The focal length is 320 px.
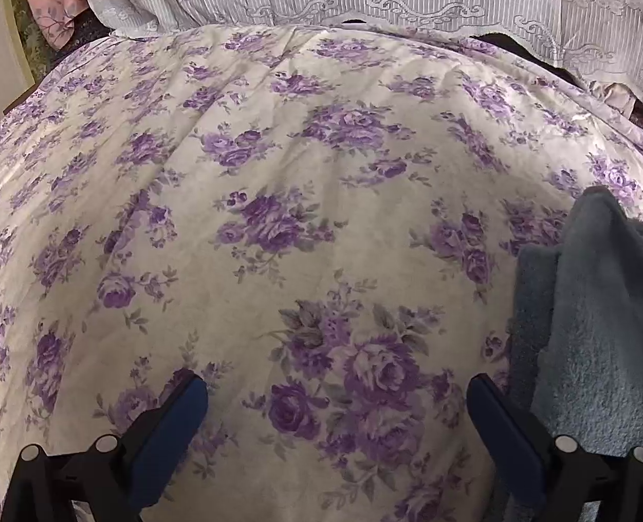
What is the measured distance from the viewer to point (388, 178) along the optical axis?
17.1 centimetres

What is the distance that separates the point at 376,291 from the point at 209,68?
0.337 m

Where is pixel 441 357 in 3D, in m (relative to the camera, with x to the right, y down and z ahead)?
(0.048, 0.038, 0.117)

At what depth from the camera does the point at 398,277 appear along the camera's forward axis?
13.5 centimetres

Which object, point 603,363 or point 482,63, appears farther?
point 482,63

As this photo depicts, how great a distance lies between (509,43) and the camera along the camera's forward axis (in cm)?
34.2

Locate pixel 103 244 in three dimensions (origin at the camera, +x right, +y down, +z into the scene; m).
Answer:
(-0.129, -0.013, 0.155)

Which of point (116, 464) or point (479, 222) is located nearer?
point (116, 464)

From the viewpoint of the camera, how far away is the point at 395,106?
22.0 cm

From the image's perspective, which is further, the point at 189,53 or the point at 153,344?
the point at 189,53

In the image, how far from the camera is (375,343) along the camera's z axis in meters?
0.118

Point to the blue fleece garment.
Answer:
[624,341]

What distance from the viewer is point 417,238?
0.148 meters

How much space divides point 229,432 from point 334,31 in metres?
0.427

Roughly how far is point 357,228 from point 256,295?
56mm

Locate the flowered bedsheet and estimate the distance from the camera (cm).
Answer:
(289, 183), 17.2 cm

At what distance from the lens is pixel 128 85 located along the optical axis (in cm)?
34.0

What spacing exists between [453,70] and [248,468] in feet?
1.168

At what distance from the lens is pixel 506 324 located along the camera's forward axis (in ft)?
0.444
